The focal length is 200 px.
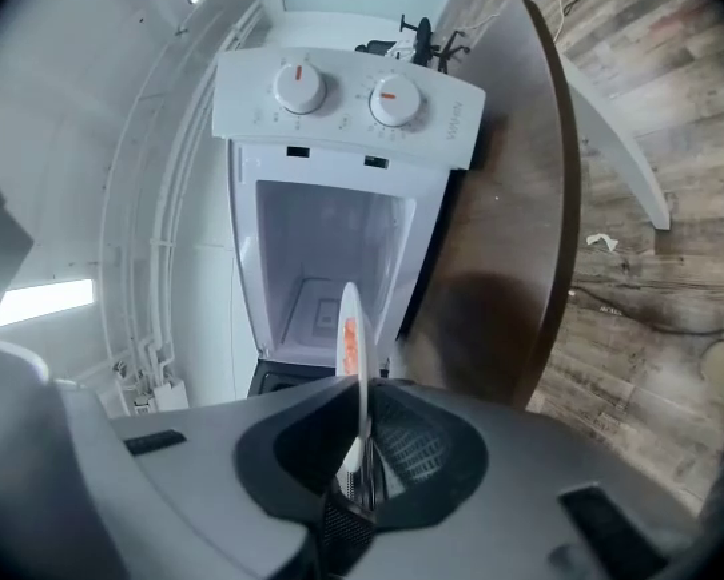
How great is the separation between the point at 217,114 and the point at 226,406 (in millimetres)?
211

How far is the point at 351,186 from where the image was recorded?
0.189 m

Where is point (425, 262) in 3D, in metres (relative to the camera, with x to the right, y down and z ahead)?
(0.092, -0.039, 0.282)

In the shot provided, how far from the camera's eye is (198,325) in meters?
2.136

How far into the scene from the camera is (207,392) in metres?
2.261

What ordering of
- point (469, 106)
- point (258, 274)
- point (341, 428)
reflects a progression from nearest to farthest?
point (341, 428) → point (469, 106) → point (258, 274)

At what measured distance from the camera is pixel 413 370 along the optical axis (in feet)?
0.928

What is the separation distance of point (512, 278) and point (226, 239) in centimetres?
260.2

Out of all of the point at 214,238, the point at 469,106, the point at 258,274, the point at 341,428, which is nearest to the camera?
the point at 341,428

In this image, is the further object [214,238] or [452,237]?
[214,238]

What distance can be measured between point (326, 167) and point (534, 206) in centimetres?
18.1

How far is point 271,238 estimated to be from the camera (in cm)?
26.1

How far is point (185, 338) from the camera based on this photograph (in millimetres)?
2132

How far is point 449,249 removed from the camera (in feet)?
0.716

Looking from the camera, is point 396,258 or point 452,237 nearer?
point 452,237

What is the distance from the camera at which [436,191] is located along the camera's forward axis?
19.4cm

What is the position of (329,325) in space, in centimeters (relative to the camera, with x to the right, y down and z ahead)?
(-7.2, 7.8, 43.9)

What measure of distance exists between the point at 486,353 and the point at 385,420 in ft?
0.338

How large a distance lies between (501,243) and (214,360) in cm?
304.1

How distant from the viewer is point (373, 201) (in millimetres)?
416

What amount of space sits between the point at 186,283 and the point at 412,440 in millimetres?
2943

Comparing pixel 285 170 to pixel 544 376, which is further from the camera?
pixel 285 170

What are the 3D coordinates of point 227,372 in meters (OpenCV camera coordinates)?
(-1.722, 1.079, 2.260)
